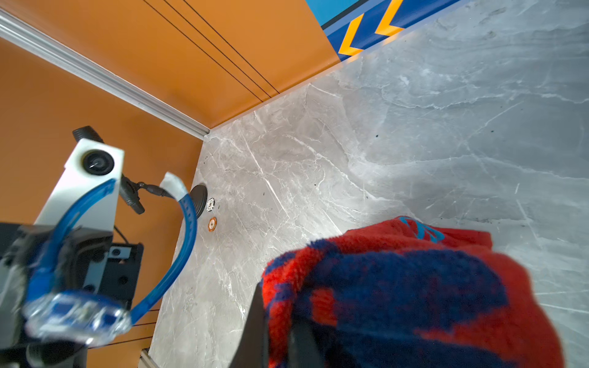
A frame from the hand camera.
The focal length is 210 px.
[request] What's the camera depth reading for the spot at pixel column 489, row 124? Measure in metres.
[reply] Around 0.267 m
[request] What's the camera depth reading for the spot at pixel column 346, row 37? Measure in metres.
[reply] Around 0.451 m
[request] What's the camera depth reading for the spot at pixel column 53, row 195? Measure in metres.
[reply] Around 0.170 m
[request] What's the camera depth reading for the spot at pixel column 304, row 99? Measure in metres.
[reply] Around 0.518 m
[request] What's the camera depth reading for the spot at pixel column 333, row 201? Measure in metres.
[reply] Around 0.377 m
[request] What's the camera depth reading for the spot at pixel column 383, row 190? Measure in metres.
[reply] Around 0.327 m
